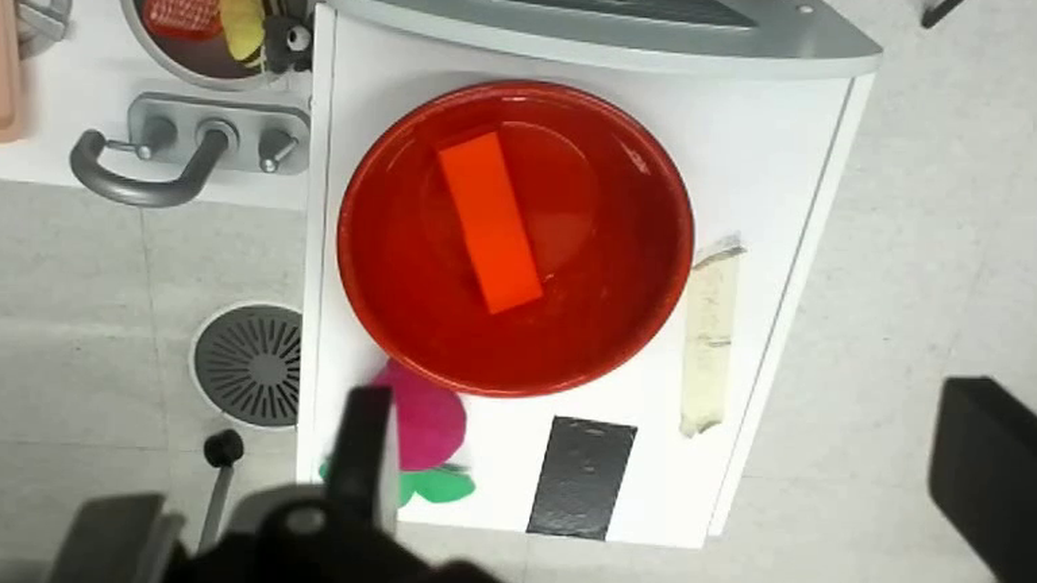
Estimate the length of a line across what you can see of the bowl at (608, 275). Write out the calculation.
Real size ≈ 15.7 cm
Edge pixels: (338, 239), (693, 239)
Apparent size = 693 − 338 = 355 px
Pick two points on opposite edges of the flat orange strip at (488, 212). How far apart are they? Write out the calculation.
Real size ≈ 8.7 cm
Edge pixels: (466, 140), (518, 305)
Apparent size = √((518 − 466)² + (305 − 140)²) = 173 px
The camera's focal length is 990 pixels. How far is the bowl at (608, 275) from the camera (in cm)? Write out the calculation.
Distance from the camera = focal length × real size / apparent size = 990 × 15.7 / 355 = 43.8 cm
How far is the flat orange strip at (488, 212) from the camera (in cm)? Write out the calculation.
Distance from the camera = focal length × real size / apparent size = 990 × 8.7 / 173 = 49.8 cm
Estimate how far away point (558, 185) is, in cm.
48.1
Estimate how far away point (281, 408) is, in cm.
158.0
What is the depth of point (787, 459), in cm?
165.6
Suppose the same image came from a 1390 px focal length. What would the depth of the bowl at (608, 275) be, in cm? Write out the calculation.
Distance from the camera = focal length × real size / apparent size = 1390 × 15.7 / 355 = 61.5 cm
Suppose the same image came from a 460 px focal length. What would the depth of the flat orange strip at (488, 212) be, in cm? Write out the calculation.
Distance from the camera = focal length × real size / apparent size = 460 × 8.7 / 173 = 23.1 cm
